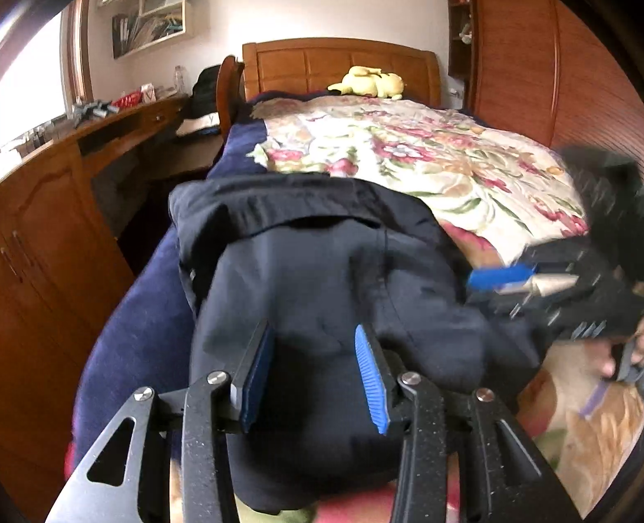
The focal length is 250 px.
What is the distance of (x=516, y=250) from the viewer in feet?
0.944

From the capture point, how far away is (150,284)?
0.219 metres

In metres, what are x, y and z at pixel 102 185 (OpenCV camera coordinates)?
(-0.920, -0.338, 0.738)

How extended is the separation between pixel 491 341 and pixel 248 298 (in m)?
0.137

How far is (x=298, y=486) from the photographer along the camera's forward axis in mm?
73

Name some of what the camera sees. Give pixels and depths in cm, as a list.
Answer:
- bed (424, 150): 62.5 cm
- floral quilt (445, 158): 58.4 cm
- wooden headboard (342, 61): 132.6 cm

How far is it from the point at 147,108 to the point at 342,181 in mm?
1276

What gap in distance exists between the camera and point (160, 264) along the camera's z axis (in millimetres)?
244

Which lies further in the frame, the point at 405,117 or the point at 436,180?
the point at 405,117

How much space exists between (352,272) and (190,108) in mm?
1751

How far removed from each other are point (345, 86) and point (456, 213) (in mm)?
1341

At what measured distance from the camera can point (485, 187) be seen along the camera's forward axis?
0.453m

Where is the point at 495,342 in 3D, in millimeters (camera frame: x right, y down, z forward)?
(98, 44, 113)

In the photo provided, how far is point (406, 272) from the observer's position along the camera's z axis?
0.145 meters

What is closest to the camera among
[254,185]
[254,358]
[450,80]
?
[254,358]

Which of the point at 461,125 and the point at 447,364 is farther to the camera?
the point at 461,125

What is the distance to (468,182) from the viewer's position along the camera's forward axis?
0.462 meters

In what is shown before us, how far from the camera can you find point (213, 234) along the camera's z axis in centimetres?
16.7
